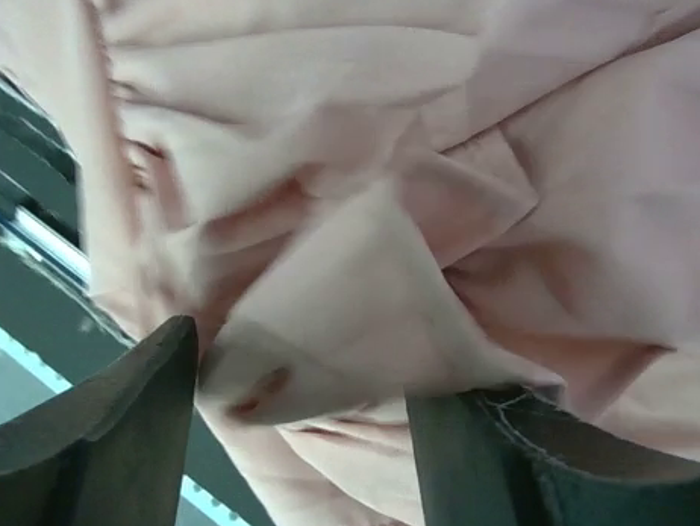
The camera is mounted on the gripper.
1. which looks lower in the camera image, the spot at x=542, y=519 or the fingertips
the spot at x=542, y=519
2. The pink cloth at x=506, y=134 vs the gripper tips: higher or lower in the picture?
higher
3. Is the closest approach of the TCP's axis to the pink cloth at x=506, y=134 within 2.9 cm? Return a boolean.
false
